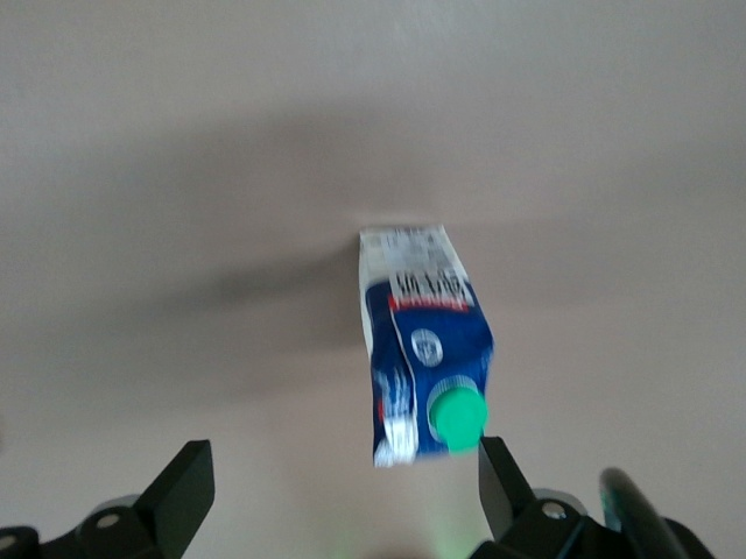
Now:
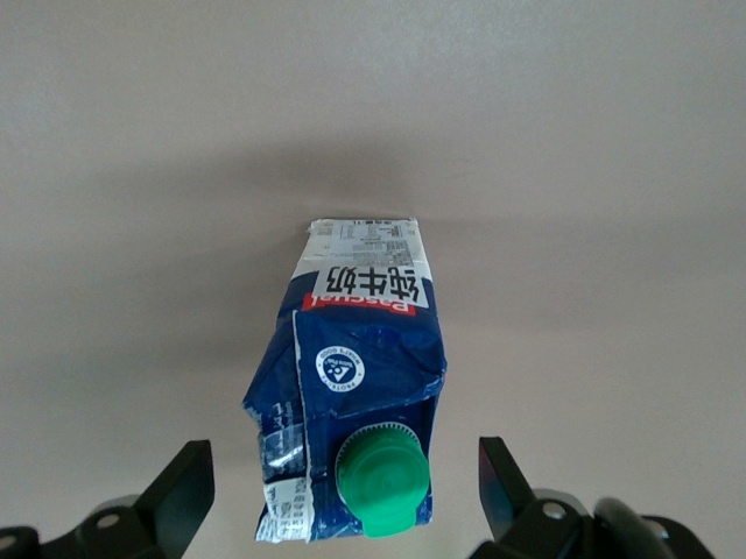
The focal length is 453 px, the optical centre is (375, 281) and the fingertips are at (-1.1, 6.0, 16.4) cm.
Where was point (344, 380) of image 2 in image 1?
[431, 357]
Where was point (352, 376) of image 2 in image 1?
[435, 354]
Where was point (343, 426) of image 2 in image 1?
[434, 386]
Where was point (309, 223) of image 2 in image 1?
[358, 232]
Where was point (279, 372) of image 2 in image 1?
[390, 352]
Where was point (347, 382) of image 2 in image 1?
[433, 358]
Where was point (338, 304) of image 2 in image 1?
[416, 306]
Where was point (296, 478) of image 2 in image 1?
[406, 420]
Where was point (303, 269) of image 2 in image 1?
[375, 277]
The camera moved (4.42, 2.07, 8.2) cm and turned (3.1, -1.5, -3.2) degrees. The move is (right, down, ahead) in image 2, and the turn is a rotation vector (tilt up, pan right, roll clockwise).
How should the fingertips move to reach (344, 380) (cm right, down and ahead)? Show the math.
Match in image 1: (431, 357)
Lens distortion: small
With the camera's turn undone = (431, 357) rotated by (-3.1, 1.5, 3.2) degrees = (439, 386)
Parallax in x = 439 − 344 = 95 px
Pixels from centre = 439 − 375 = 64 px
Depth = (focal length × move right − pixels from centre × move ahead) ÷ parallax = (453 × 4.42 − 64 × 8.2) ÷ 95 = (2002.26 − 524.8) ÷ 95 = 1477.46 ÷ 95 = 15.6 cm
Right of the camera = (x − centre x) × depth ÷ focal length = (344 − 375) × 15.6 ÷ 453 = -1.1 cm
Down from the camera = (y − centre y) × depth ÷ focal length = (380 − 281) × 15.6 ÷ 453 = 3.4 cm
Offset = (right, down, depth) − fingertips = (-1.1, 3.4, 15.6) − (-1.1, 6.0, 16.4) = (0.0, -2.6, -0.8) cm
Between the fingers? no
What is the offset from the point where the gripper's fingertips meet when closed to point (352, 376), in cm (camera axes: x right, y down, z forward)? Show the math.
Match in image 1: (435, 354)
Lens distortion: small
With the camera's turn undone = (435, 354) rotated by (-3.1, 1.5, 3.2) degrees = (443, 383)
Parallax in x = 443 − 352 = 91 px
Pixels from centre = 443 − 375 = 68 px
Depth = (focal length × move right − pixels from centre × move ahead) ÷ parallax = (453 × 4.42 − 68 × 8.2) ÷ 91 = (2002.26 − 557.6) ÷ 91 = 1444.66 ÷ 91 = 15.9 cm
Right of the camera = (x − centre x) × depth ÷ focal length = (352 − 375) × 15.9 ÷ 453 = -0.8 cm
Down from the camera = (y − centre y) × depth ÷ focal length = (376 − 281) × 15.9 ÷ 453 = 3.3 cm
Offset = (right, down, depth) − fingertips = (-0.8, 3.3, 15.9) − (-1.1, 6.0, 16.4) = (0.3, -2.7, -0.5) cm
Between the fingers? no
